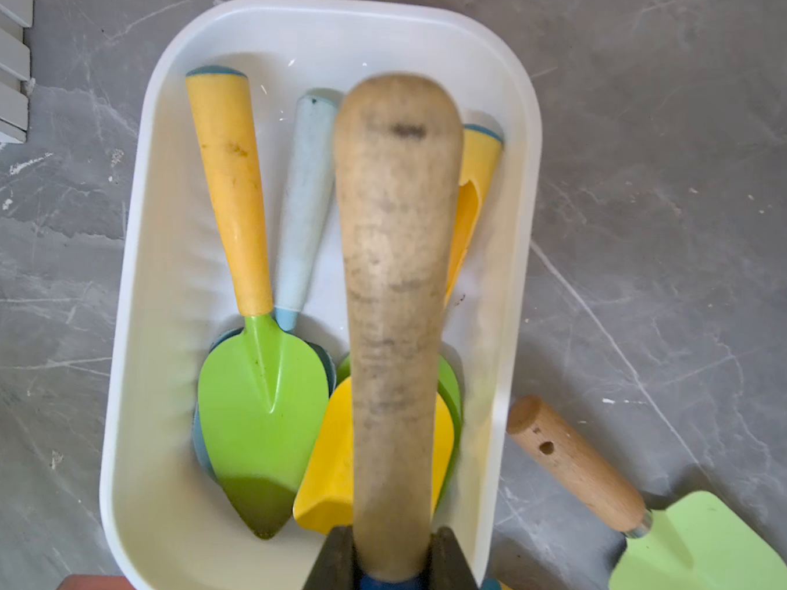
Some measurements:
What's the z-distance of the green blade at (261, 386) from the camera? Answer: 0.214 m
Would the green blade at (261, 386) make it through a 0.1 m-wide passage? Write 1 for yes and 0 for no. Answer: 1
